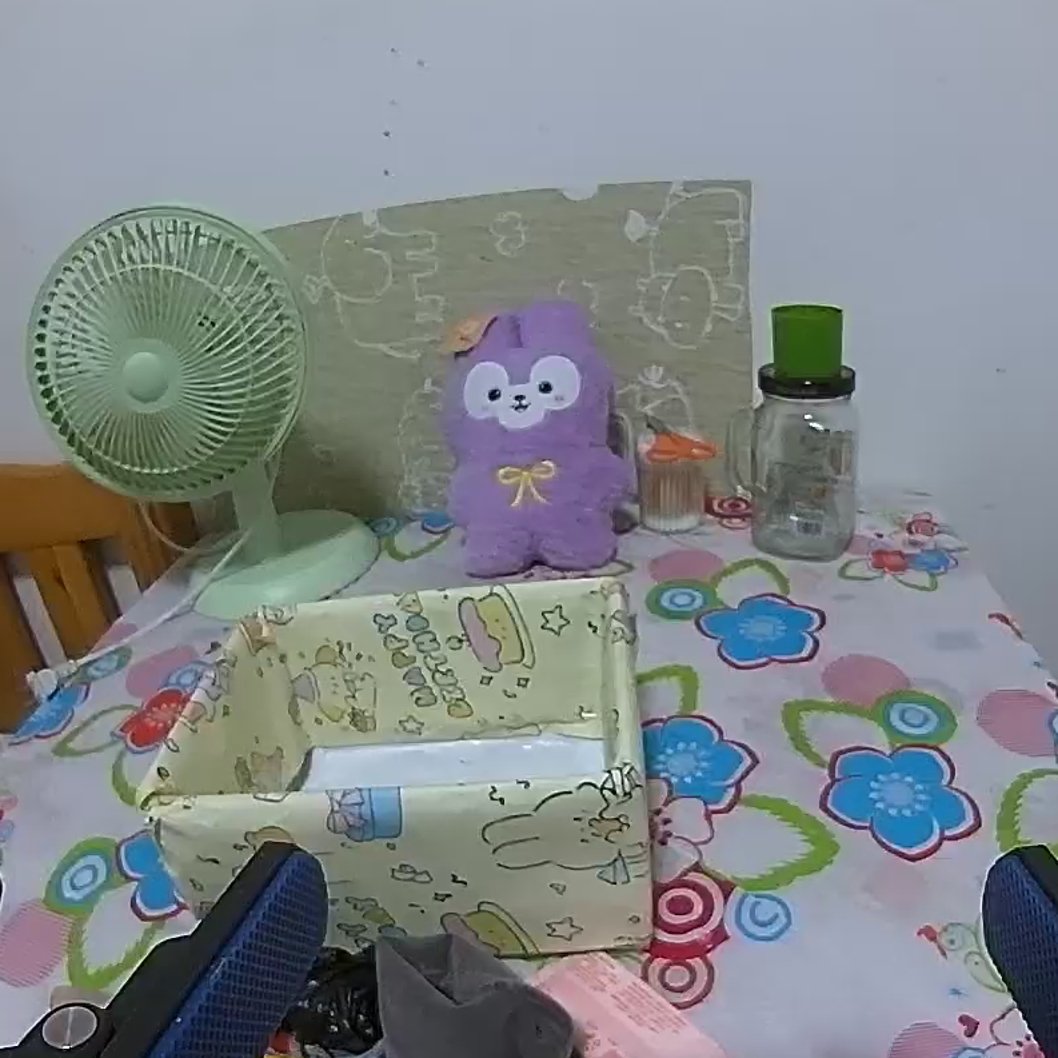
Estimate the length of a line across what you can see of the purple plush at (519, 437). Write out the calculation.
Physical size: about 12.4 cm
Opposite edges: (449, 443), (607, 431)
Size in the image = sqrt((607 - 449)^2 + (443 - 431)^2) = 158 px
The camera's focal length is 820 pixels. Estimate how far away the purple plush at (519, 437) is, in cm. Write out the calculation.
Distance from the camera = focal length * physical size / size in the image = 820 * 12.4 / 158 = 64.4 cm
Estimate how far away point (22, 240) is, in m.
0.58
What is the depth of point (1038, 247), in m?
0.62
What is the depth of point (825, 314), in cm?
54.3
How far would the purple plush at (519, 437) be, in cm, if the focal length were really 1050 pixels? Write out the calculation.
Distance from the camera = focal length * physical size / size in the image = 1050 * 12.4 / 158 = 82.4 cm
